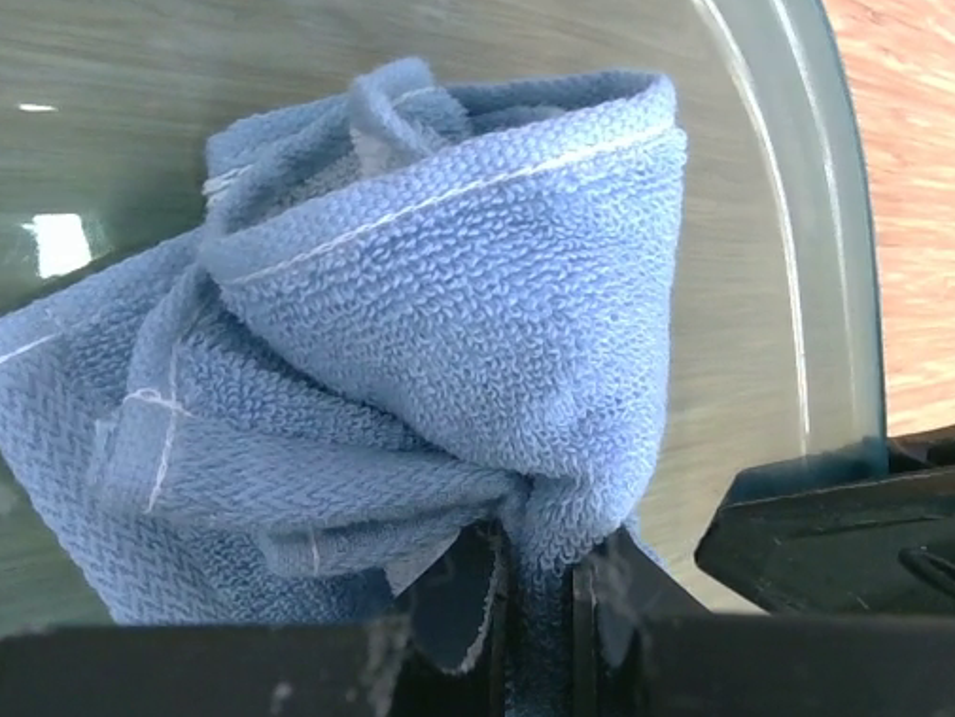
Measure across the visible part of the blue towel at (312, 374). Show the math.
Physical span ≈ 9.6 cm
Edge pixels: (31, 306), (655, 458)
Span in pixels = √((655 - 31)² + (458 - 306)²) = 642 px
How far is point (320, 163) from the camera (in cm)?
11.8
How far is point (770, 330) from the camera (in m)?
0.24
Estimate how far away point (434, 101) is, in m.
0.12
